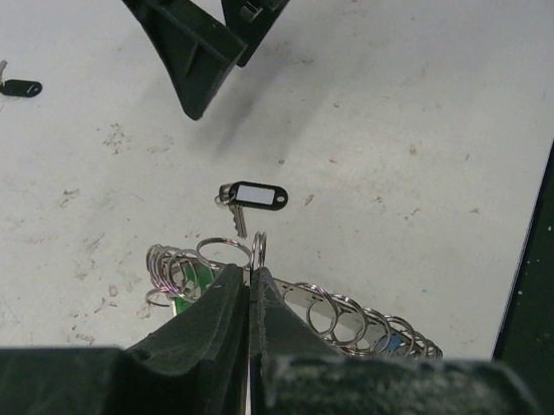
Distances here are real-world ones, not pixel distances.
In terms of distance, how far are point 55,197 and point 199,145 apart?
134 mm

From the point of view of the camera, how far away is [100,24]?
49.3 centimetres

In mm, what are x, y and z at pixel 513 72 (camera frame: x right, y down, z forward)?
(212, -121, 399)

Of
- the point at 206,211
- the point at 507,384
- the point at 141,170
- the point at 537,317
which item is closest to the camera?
the point at 507,384

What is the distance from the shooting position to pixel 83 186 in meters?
0.377

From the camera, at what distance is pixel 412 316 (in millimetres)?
295

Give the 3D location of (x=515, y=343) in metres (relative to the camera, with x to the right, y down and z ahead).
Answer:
(0.154, 0.088, 0.280)

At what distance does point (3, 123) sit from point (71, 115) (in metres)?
0.072

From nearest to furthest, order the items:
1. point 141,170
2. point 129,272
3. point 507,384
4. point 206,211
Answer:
point 507,384 → point 129,272 → point 206,211 → point 141,170

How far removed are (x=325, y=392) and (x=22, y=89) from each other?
1.682 ft

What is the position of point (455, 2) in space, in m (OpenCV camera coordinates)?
(0.182, -0.210, 0.455)

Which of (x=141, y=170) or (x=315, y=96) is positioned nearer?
(x=141, y=170)

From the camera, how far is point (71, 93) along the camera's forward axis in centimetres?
44.0

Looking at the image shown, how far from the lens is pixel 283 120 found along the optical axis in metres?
0.395

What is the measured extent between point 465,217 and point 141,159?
27.4 centimetres

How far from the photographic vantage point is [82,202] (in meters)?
0.369

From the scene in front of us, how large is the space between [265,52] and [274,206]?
0.182 meters

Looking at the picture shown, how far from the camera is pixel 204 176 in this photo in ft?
1.217

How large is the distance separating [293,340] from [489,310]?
256 mm

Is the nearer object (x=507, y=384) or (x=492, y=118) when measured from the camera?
(x=507, y=384)

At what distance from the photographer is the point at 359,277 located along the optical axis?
0.313m

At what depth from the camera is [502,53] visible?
0.413m

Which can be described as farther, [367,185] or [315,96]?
[315,96]
